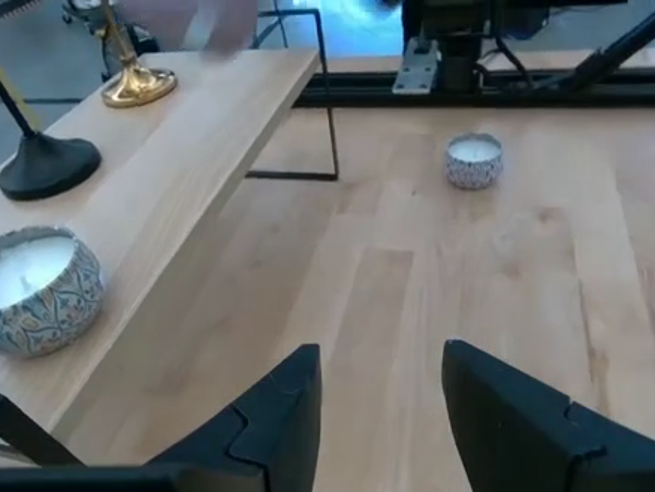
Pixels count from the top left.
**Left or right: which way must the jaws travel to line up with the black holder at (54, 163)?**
Hmm, left.

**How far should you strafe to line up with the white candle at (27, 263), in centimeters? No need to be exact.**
15 centimeters to the left, more or less.

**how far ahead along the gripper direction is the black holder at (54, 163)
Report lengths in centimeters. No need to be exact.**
Approximately 24 centimeters.

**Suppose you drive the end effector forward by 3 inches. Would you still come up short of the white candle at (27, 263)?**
yes

